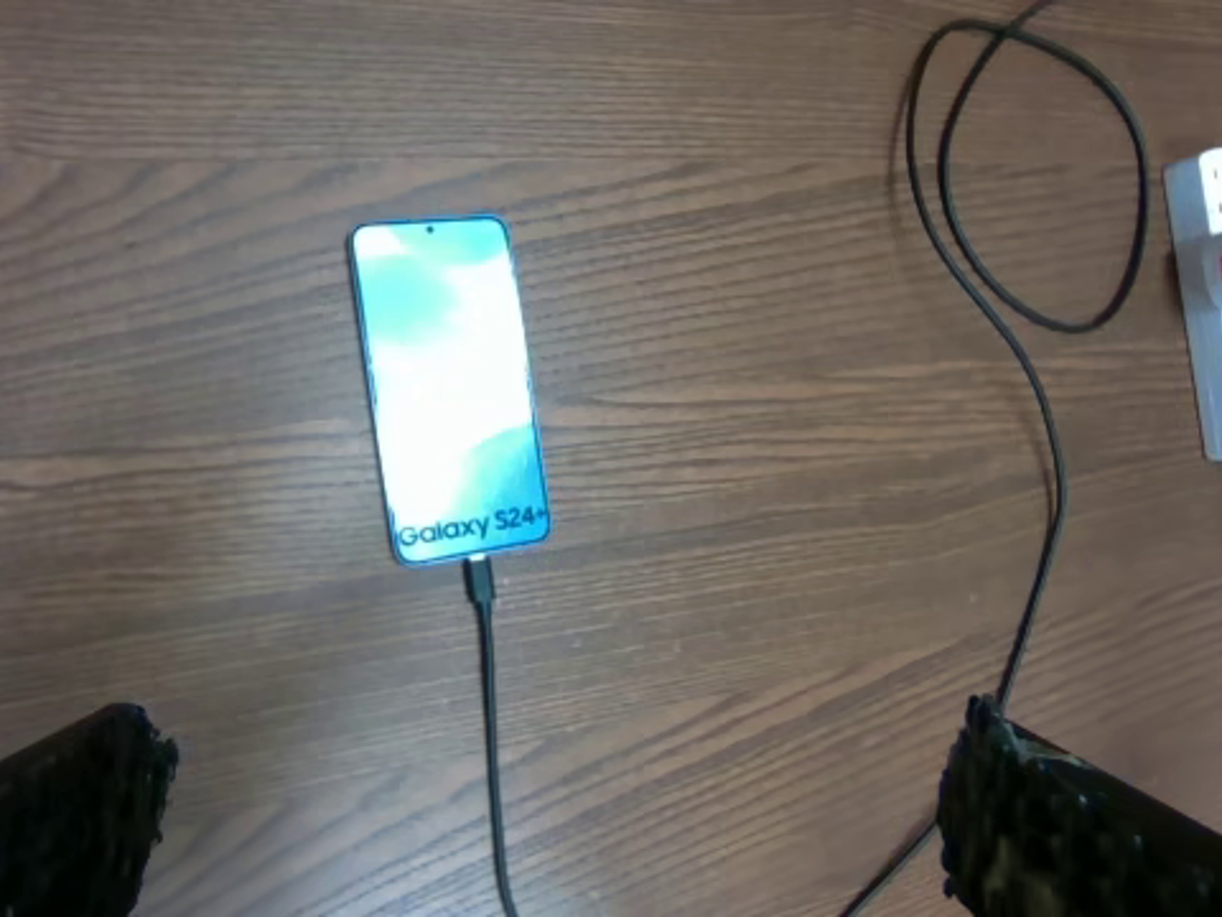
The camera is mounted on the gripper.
Q: is the phone at pixel (436, 271) too wide for a gripper opening of 5 inches?
a) No
b) Yes
A: a
Q: In terms of the image's left and right, which way does the phone at pixel (436, 271) go to reach the socket at pixel (1210, 182)?
a) left
b) right
A: b
